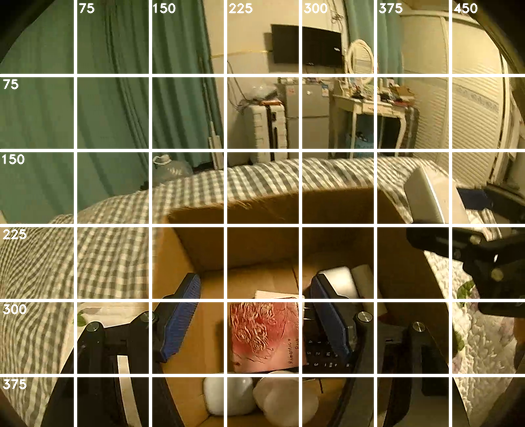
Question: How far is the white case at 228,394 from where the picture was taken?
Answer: roughly 13.7 centimeters

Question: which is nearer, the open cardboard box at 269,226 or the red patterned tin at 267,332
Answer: the red patterned tin

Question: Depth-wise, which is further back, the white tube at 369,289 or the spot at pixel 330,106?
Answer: the spot at pixel 330,106

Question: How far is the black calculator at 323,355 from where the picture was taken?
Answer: roughly 15.9 centimeters

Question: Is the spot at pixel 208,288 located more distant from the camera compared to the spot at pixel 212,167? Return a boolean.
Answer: false

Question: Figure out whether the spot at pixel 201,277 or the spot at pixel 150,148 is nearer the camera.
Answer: the spot at pixel 201,277

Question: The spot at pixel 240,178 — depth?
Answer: roughly 37.7 centimeters

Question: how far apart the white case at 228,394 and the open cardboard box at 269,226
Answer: roughly 17.2 centimeters

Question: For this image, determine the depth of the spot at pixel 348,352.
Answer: roughly 6.1 centimeters

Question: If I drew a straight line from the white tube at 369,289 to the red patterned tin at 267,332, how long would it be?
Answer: roughly 11.9 centimeters

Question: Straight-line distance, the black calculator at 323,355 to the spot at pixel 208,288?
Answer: roughly 14.9 centimeters

